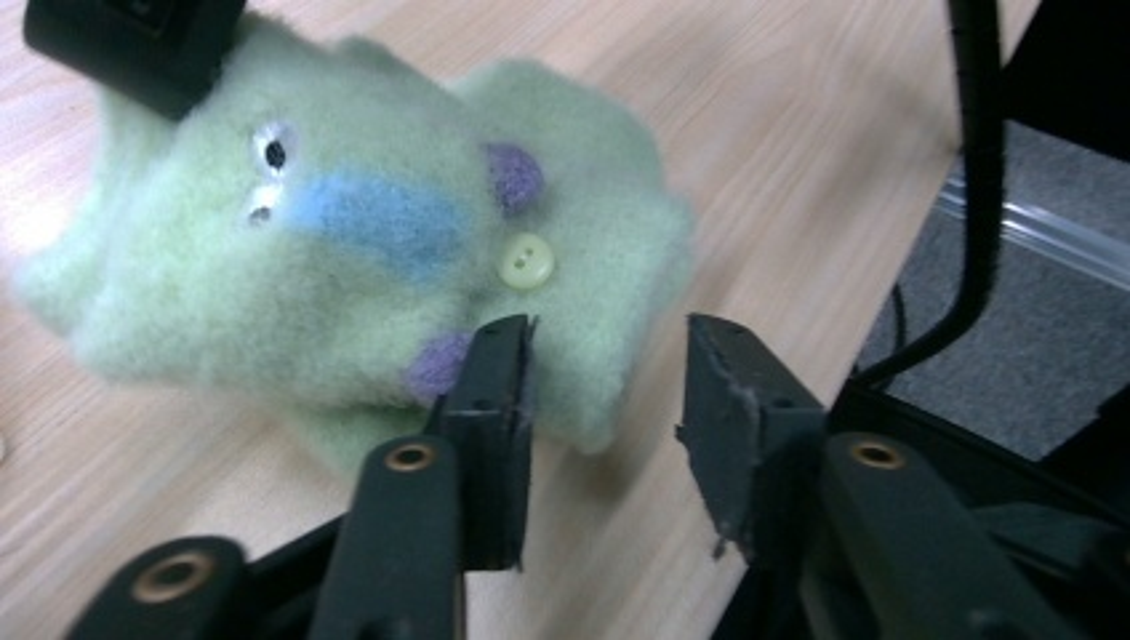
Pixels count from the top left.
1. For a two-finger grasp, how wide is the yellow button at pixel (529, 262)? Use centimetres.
1.2 cm
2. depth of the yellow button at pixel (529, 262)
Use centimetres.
11.9 cm
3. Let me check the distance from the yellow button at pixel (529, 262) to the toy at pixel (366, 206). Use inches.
1.4 in
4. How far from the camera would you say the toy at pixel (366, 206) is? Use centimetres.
9.6 cm
